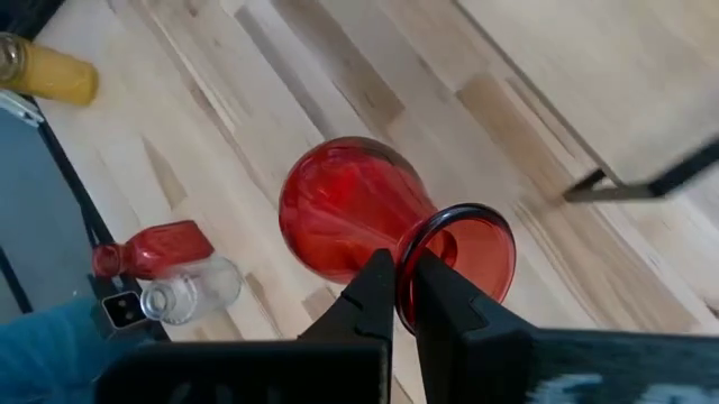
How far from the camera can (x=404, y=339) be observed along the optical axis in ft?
1.226

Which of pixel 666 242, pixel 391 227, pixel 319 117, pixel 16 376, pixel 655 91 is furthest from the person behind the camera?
pixel 16 376

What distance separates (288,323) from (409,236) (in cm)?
34.5

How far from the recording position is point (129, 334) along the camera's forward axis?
17.00 inches

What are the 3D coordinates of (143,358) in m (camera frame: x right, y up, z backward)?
(-0.021, -0.015, -0.034)

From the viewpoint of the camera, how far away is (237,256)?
0.429 metres

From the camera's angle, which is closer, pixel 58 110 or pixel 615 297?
pixel 615 297

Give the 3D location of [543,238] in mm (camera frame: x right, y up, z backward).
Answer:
(163, -33, -335)

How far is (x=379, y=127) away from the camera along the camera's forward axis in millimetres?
380

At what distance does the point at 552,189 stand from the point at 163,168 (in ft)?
1.469

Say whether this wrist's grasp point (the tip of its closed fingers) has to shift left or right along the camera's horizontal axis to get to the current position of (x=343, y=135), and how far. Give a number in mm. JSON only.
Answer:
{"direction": "left", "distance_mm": 35}

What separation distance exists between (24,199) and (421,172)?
0.603m

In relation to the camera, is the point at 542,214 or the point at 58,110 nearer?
the point at 542,214

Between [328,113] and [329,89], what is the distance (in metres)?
0.027

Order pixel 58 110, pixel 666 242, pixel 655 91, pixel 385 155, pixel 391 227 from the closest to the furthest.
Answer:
pixel 391 227 → pixel 385 155 → pixel 655 91 → pixel 666 242 → pixel 58 110

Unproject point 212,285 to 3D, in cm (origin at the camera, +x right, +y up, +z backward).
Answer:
(-16.2, -8.8, -38.3)

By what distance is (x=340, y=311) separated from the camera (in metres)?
0.067

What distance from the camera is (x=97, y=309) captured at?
420 mm

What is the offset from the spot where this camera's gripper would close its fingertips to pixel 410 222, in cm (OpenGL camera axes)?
(0.5, 1.1, -2.1)

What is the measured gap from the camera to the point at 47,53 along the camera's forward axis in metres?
0.438

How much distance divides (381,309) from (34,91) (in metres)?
0.571

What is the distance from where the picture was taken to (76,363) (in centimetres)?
69.4

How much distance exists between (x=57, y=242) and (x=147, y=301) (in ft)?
0.949

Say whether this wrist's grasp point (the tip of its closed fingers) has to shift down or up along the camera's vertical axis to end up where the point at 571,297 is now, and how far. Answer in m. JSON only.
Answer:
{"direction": "down", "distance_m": 0.068}

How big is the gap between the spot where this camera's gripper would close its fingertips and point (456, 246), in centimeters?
2.0

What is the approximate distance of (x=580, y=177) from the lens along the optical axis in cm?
32.7

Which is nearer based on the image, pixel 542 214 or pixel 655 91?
pixel 655 91
